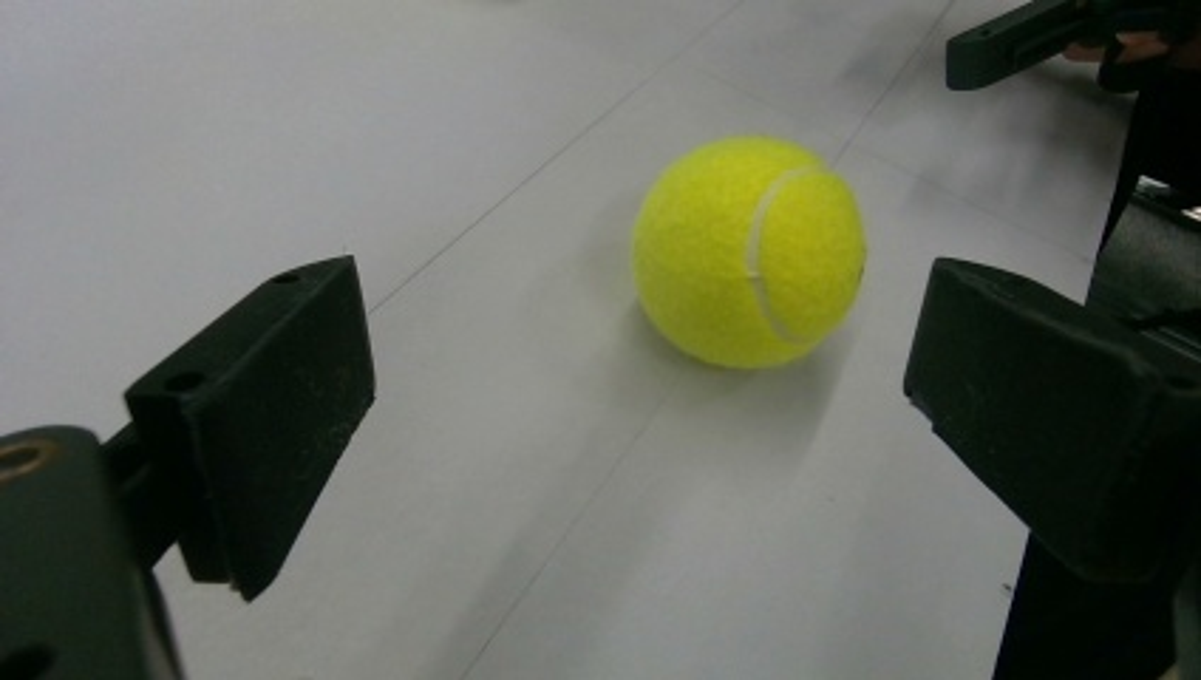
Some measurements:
(1) Wider than 10 cm? I mean the tennis ball. Write 1 for yes and 0 for no.
Solution: 0
